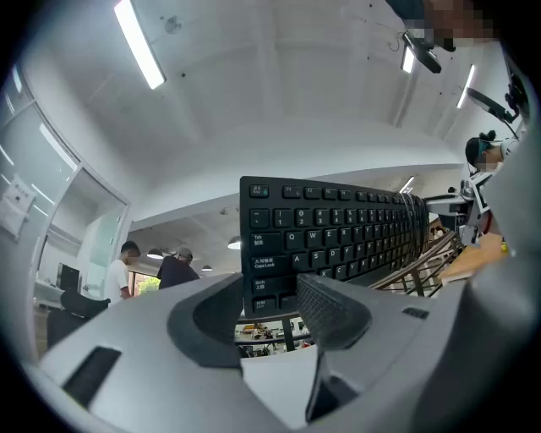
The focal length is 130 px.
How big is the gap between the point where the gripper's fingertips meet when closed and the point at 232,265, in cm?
602.0

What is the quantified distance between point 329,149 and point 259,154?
1.02 metres

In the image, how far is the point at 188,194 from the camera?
1603 millimetres

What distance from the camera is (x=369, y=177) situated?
1.49 meters

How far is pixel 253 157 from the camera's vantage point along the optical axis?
1.73 meters

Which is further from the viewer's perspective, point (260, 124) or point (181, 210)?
point (260, 124)

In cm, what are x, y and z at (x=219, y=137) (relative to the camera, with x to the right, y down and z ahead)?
(-93.4, -140.8, 207.1)

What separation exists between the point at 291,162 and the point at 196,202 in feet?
4.36

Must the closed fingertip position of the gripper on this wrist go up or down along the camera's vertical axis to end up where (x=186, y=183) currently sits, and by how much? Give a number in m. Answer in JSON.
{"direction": "up", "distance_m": 0.518}

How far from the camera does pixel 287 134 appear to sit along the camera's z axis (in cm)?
189.0

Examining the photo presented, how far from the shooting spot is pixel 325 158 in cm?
155.1

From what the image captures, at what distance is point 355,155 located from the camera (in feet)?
5.00

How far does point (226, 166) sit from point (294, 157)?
97.6 cm

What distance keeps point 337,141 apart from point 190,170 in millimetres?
2378

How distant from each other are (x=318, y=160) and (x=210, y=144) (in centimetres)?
190.3

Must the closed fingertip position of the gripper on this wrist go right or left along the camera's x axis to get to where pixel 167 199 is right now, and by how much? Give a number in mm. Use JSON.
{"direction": "left", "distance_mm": 1567}

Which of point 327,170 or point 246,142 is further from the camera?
point 246,142

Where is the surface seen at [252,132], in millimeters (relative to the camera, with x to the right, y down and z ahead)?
(-313, -1455, 2055)

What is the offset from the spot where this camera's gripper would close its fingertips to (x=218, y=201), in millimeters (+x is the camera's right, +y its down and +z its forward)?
(-655, -199, 1429)

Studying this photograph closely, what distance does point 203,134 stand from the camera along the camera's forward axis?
6.619 ft

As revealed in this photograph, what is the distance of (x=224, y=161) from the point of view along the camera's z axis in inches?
70.58

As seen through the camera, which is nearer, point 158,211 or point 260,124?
point 158,211

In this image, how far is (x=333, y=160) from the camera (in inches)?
59.82

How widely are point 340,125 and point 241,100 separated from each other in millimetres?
1740

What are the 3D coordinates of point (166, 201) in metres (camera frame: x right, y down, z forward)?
(-1.576, -0.175, 1.623)
